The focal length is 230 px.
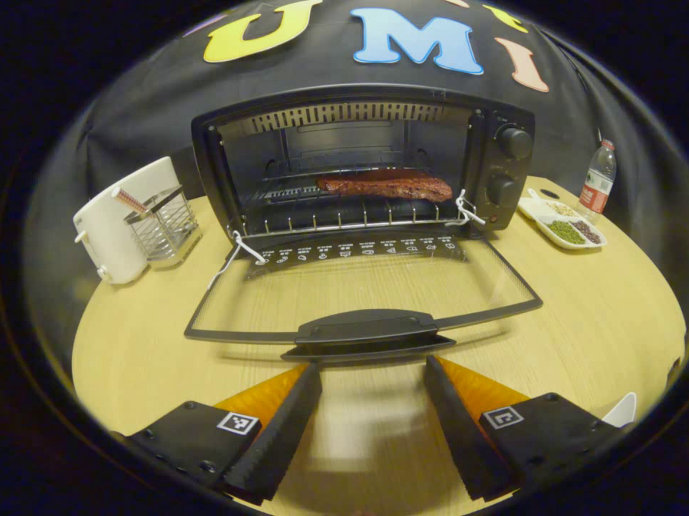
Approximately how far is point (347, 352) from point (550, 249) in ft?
1.039

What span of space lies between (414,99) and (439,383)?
0.241 meters

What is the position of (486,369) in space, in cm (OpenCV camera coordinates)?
(10.6, 9.6, 12.9)

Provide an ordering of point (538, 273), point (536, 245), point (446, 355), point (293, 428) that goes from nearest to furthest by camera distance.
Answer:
1. point (293, 428)
2. point (446, 355)
3. point (538, 273)
4. point (536, 245)

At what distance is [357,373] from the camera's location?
14.8 cm

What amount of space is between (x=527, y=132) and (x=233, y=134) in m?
0.310

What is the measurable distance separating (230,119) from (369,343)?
0.241 metres

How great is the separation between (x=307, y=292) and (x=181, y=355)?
15.9 centimetres

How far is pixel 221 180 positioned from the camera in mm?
213

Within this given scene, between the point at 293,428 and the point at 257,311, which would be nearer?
the point at 293,428

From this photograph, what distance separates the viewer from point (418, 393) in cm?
12.7

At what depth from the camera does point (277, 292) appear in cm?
22.8

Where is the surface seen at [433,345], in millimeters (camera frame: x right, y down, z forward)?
(54, 62, 126)

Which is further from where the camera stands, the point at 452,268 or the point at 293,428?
the point at 452,268

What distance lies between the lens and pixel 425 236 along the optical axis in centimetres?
26.9

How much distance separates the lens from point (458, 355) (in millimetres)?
145

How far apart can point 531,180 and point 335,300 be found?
0.686 metres

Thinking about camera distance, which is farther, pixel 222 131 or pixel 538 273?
pixel 538 273

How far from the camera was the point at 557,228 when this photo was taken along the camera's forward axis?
0.811 ft

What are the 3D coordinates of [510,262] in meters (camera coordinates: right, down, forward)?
(0.196, 0.005, 0.220)

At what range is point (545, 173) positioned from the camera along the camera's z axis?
0.489 metres

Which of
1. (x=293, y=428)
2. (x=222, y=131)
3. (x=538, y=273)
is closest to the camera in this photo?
(x=293, y=428)

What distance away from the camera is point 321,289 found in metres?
0.228
